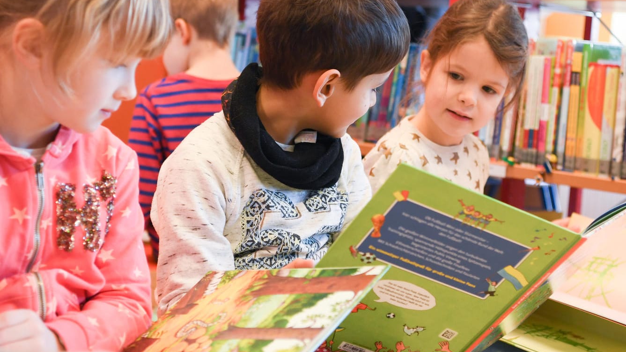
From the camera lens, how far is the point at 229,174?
3.32ft

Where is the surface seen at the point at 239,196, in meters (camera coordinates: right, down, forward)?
(-0.10, 0.03, 1.02)

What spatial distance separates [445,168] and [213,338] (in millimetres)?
887

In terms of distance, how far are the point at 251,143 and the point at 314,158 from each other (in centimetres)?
11

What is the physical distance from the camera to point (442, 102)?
4.73ft

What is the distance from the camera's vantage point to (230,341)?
2.30ft

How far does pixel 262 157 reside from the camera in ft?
3.29

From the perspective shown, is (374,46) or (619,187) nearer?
(374,46)

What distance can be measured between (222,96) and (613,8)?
1223mm

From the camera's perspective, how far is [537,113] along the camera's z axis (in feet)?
5.88

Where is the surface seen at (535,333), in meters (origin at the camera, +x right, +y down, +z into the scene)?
(0.37, 0.26, 1.19)

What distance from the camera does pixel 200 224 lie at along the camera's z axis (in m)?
0.97

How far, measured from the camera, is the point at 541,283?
88cm

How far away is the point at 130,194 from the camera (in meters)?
0.93

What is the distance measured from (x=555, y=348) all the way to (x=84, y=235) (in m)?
0.73

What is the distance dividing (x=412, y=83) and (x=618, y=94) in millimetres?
538

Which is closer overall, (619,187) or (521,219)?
(521,219)

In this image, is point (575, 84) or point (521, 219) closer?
point (521, 219)

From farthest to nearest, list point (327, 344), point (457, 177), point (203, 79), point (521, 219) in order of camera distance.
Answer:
point (203, 79) > point (457, 177) > point (327, 344) > point (521, 219)

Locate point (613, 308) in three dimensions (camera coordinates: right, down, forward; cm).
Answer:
(51, 23, 123)

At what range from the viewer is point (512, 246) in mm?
803

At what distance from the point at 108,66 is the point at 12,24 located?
0.11 m

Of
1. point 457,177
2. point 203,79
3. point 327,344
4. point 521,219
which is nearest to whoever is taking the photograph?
point 521,219
